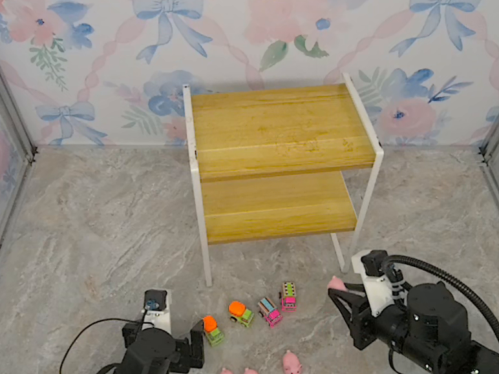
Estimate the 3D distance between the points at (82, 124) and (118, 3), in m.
0.350
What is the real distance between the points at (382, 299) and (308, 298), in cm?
28.2
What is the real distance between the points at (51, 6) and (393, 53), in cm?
72.1
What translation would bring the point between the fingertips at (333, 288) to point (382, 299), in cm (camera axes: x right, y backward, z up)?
4.8, 10.3, 0.3
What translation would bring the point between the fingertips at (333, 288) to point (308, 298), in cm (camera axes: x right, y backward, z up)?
-1.5, -16.6, -5.0
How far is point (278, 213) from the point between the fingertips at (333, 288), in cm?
17.9
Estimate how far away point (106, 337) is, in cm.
91.7
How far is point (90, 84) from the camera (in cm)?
112.0
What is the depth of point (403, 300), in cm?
73.8
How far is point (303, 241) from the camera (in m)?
1.057
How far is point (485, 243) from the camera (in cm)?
104.8
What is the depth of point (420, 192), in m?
1.146
